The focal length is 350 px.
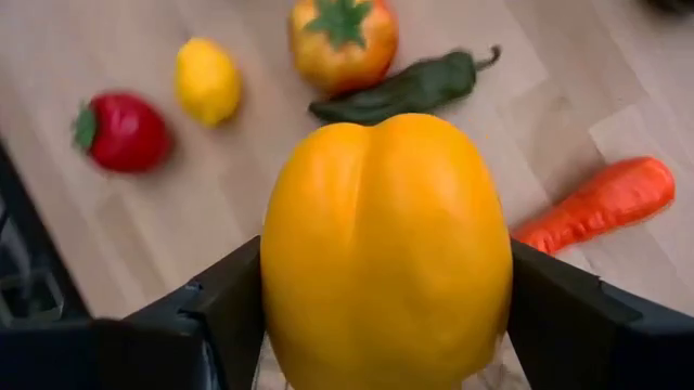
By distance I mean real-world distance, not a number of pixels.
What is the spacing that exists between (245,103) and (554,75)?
0.25 meters

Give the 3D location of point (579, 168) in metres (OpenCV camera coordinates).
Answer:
(0.177, -0.021, 0.265)

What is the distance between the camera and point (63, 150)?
34.6 centimetres

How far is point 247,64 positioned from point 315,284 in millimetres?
283

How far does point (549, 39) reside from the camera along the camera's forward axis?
267 millimetres

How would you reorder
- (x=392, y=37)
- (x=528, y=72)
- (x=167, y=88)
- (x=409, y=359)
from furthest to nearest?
(x=167, y=88) > (x=528, y=72) > (x=392, y=37) > (x=409, y=359)

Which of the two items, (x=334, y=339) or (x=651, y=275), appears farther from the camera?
(x=651, y=275)

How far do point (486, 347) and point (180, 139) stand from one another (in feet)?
1.04

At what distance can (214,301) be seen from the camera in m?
0.07

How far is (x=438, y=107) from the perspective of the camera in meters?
0.28

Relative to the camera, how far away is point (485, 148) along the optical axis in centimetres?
27.7

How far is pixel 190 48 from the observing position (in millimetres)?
283

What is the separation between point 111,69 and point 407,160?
0.37m

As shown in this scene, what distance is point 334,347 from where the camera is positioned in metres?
0.08

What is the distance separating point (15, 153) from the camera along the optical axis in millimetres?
357

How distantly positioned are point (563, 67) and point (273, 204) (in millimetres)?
276

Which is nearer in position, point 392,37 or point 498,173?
point 392,37

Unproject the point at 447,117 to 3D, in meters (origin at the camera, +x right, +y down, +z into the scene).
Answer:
(0.080, -0.063, 0.282)

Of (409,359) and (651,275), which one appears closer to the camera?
(409,359)

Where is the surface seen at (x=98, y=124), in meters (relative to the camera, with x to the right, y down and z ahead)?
(-0.194, -0.056, 0.271)

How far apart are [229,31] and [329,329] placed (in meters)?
0.31

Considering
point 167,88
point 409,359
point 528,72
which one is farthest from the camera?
point 167,88

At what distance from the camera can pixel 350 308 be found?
74 mm

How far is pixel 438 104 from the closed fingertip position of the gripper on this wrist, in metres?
0.18

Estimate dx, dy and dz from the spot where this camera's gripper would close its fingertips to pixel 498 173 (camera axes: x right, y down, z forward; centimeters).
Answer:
(10.8, -3.6, 16.7)

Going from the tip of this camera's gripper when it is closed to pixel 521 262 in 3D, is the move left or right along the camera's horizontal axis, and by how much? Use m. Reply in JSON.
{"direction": "right", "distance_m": 0.033}

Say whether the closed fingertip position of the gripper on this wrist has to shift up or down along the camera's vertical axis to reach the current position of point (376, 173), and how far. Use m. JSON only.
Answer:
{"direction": "up", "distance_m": 0.023}
